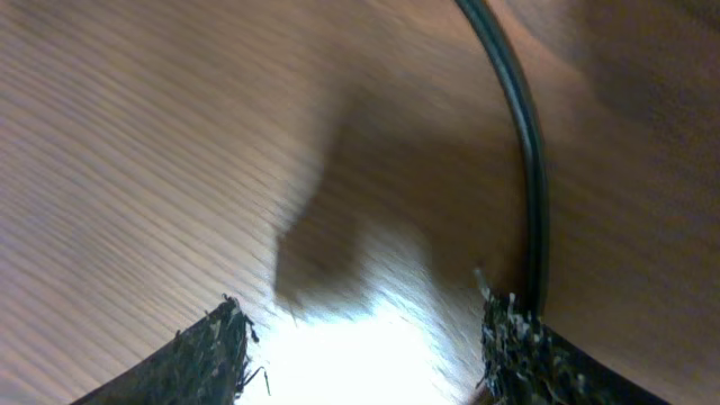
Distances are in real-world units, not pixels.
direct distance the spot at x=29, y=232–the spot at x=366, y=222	12.7 cm.
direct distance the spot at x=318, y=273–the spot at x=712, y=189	9.5 cm.
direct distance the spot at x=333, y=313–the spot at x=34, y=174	11.7 cm.
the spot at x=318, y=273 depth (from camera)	10.6 cm.
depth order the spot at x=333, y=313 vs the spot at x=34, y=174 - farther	The spot at x=34, y=174.
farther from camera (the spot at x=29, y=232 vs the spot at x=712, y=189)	The spot at x=29, y=232.
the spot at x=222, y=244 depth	11.2 cm.
